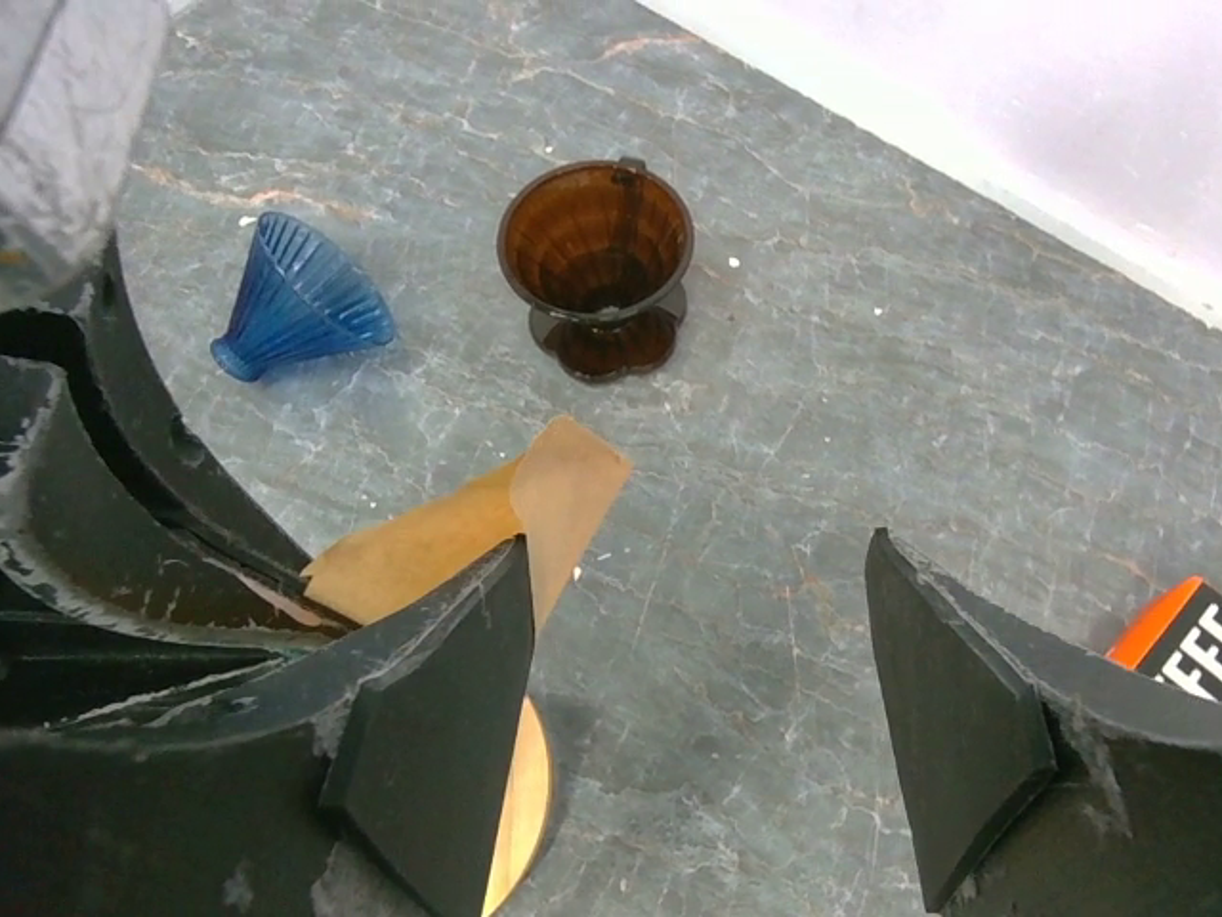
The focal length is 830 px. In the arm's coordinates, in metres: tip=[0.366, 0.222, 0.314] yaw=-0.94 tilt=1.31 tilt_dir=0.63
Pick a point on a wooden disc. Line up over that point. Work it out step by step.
Wooden disc: pixel (526, 810)
Spot straight below the gripper: (689, 733)
Gap right in the picture ≈ -0.063 m
Gap up in the picture ≈ -0.039 m
Picture right, in the arm's axes = (cos(yaw), sin(yaw)) = (cos(-0.94), sin(-0.94)) = (0.590, -0.808)
Picture up, in the arm's axes = (-sin(yaw), cos(yaw)) = (0.808, 0.590)
Move = gap right * picture right + gap up * picture up = -0.063 * (0.590, -0.808) + (-0.039) * (0.808, 0.590) = (-0.069, 0.028) m
Target = tip + move = (0.366, 0.222) + (-0.069, 0.028) = (0.297, 0.250) m
Length of the move = sqrt((-0.069)^2 + 0.028^2) = 0.074 m
Lined up already (within 0.02 m)? 0.074 >= 0.02, so no
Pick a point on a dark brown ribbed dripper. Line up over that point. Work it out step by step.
Dark brown ribbed dripper: pixel (592, 247)
Spot straight below the gripper: (689, 733)
Gap right in the picture ≈ -0.062 m
Gap up in the picture ≈ 0.274 m
Picture right, in the arm's axes = (cos(yaw), sin(yaw)) = (cos(-0.94), sin(-0.94)) = (0.590, -0.808)
Picture up, in the arm's axes = (-sin(yaw), cos(yaw)) = (0.808, 0.590)
Move = gap right * picture right + gap up * picture up = -0.062 * (0.590, -0.808) + 0.274 * (0.808, 0.590) = (0.185, 0.212) m
Target = tip + move = (0.366, 0.222) + (0.185, 0.212) = (0.551, 0.434) m
Length of the move = sqrt(0.185^2 + 0.212^2) = 0.281 m
Lined up already (within 0.02 m)? 0.281 >= 0.02, so no
